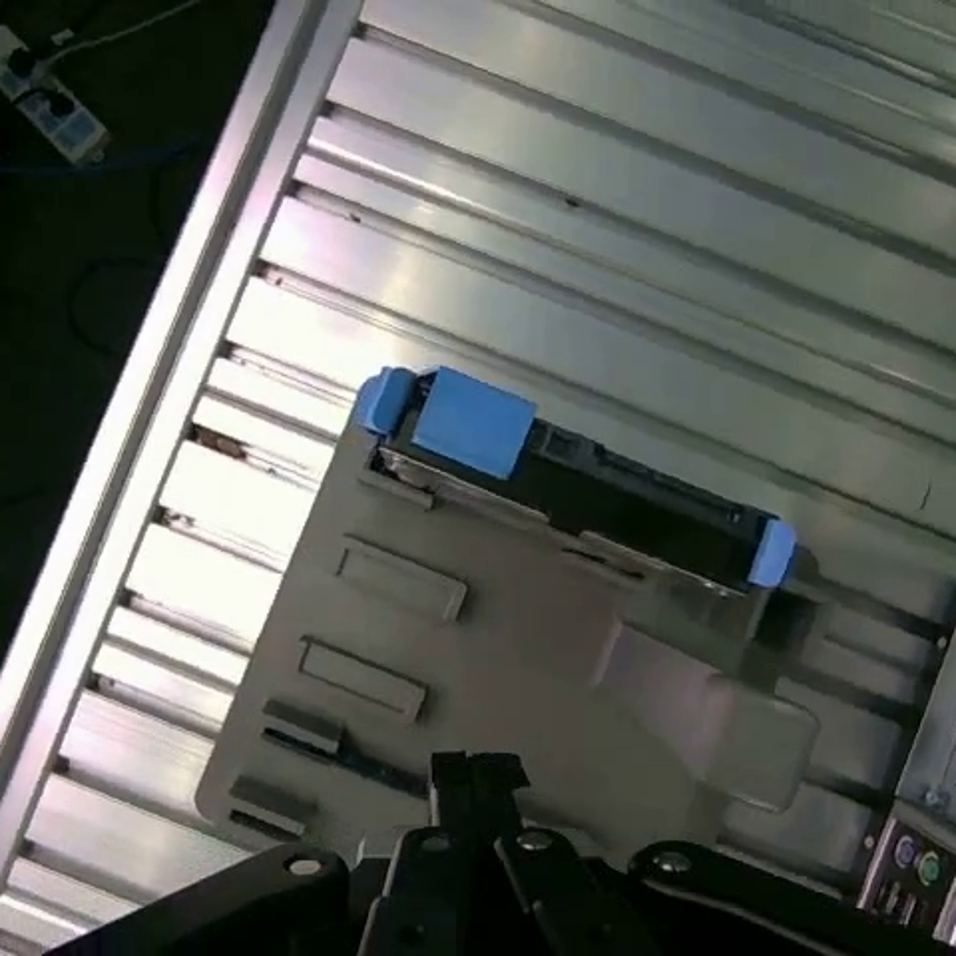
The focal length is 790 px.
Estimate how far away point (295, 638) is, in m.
0.341
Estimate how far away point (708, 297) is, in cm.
35.6
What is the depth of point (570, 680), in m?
0.341
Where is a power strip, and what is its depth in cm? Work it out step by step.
Location: (76, 134)
Endpoints: (25, 114), (59, 81)
Size in the image = sqrt((59 - 25)^2 + (114 - 81)^2) = 47 px
True size: about 7.1 cm
Depth = focal length * true size / size in the image = 790 * 7.1 / 47 = 119.3 cm
